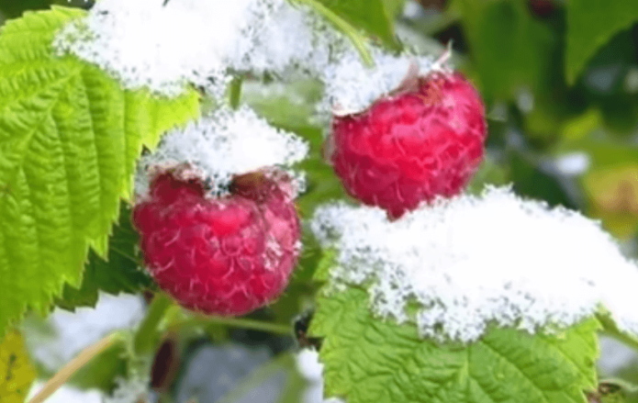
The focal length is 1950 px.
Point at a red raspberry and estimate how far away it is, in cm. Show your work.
Location: (219, 240)
Opposite edges: (137, 228), (298, 251)
Size in the image = √((298 − 137)² + (251 − 228)²) = 163 px
Real size ≈ 1.8 cm
Depth = focal length × real size / size in the image = 1950 × 1.8 / 163 = 21.5 cm
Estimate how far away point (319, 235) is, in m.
0.24
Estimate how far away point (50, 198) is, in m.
0.21
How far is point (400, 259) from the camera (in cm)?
22.9
